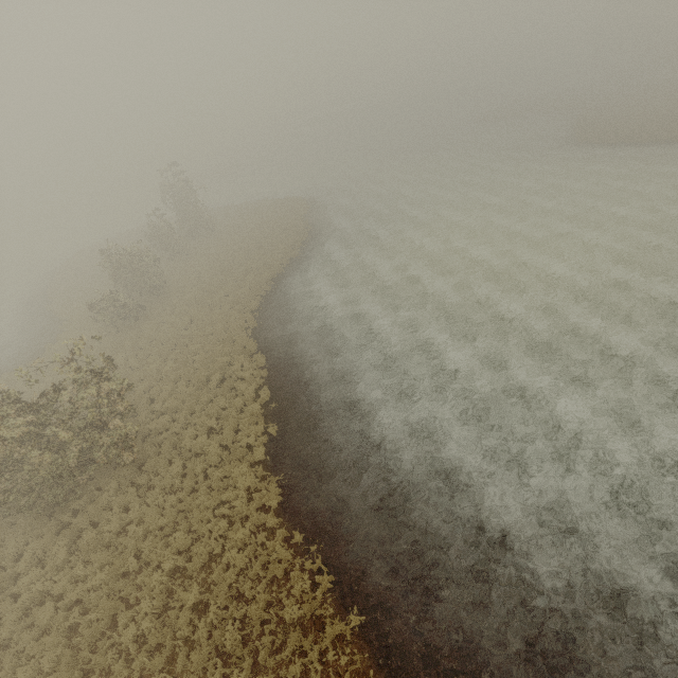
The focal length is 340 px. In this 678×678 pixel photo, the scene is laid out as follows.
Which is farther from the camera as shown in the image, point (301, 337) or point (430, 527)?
point (301, 337)

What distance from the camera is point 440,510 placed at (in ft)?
36.4

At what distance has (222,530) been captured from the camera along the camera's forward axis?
11453 mm

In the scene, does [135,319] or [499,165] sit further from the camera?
[499,165]

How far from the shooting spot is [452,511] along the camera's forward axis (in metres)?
11.0

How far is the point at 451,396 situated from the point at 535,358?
15.0 ft

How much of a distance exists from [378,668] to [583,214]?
3147cm

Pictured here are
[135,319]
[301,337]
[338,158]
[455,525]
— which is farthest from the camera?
[338,158]

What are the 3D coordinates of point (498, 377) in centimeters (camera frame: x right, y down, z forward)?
(714, 173, 1517)

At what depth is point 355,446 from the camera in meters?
13.6

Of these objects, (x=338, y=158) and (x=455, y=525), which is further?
(x=338, y=158)

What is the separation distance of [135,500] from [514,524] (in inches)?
540

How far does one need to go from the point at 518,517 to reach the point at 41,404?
54.5 feet

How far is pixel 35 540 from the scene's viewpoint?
12.7m

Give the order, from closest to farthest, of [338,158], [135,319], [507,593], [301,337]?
[507,593] < [301,337] < [135,319] < [338,158]

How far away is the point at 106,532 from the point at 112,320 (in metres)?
15.8

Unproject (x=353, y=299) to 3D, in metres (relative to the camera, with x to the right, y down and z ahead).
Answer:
(0.96, -2.67, 22.78)

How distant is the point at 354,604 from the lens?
9.50 metres

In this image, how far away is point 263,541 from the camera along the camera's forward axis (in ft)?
37.1
